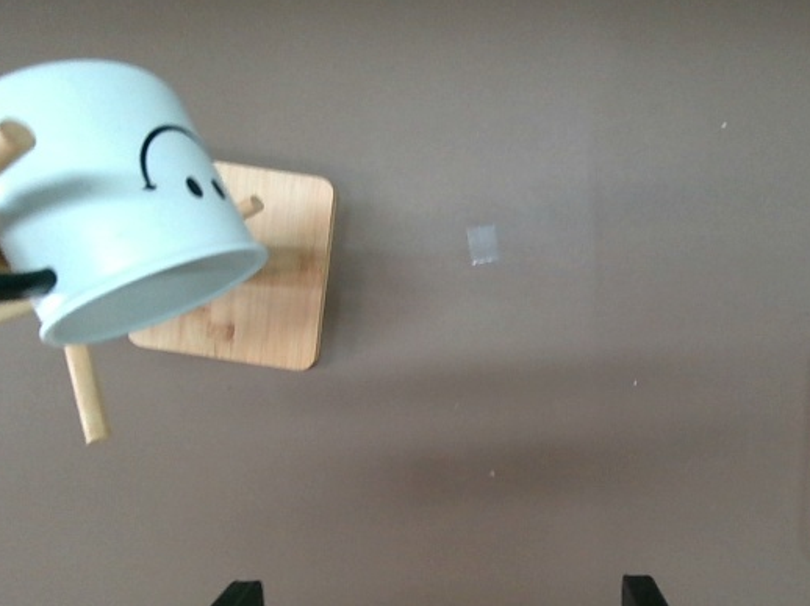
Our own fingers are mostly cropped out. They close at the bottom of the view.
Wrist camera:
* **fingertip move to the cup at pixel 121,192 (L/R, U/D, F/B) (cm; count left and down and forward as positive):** [12.7, -12.0, 7.3]
